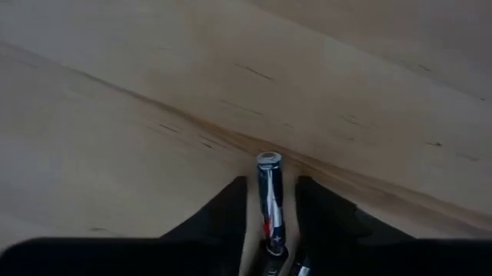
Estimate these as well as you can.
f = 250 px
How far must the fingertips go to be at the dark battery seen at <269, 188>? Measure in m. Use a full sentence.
The straight-line distance between the gripper tips and the dark battery seen at <269, 188> is 0.012 m.
